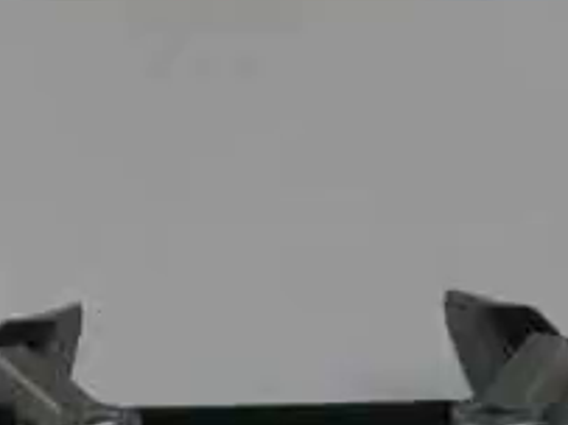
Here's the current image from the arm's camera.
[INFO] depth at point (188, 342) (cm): 35.2
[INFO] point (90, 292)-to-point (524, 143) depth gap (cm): 7.6
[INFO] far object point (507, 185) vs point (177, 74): point (177, 74)
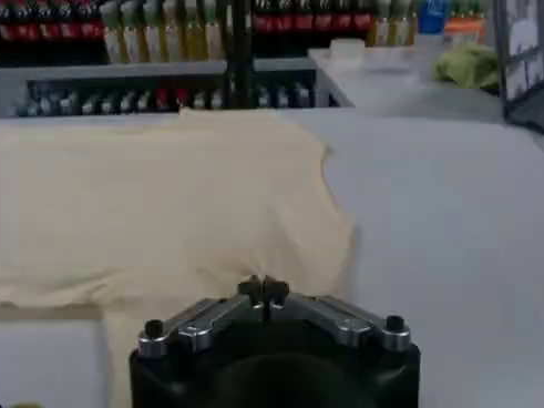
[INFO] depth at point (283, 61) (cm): 135.2
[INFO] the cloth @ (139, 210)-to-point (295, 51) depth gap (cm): 96.5
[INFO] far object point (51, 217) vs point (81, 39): point (81, 39)
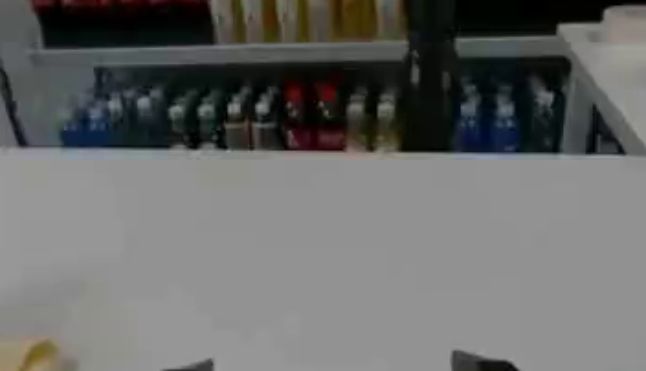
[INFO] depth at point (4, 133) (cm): 228.9
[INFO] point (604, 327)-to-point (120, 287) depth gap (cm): 6.8
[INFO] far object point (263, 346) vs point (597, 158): point (597, 158)
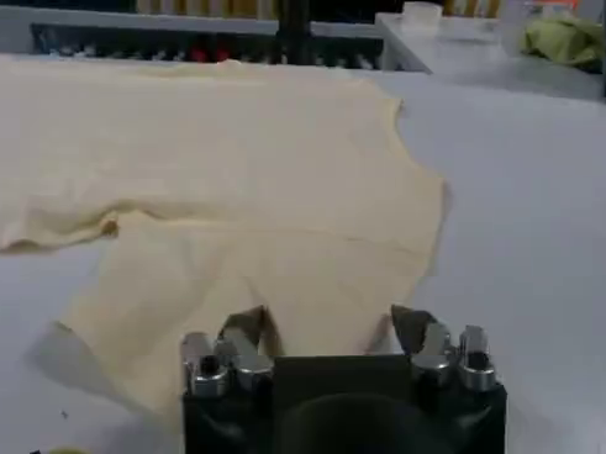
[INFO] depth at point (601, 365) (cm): 21.4
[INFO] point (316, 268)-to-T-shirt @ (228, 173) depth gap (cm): 9.3
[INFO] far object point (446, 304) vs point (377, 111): point (377, 111)
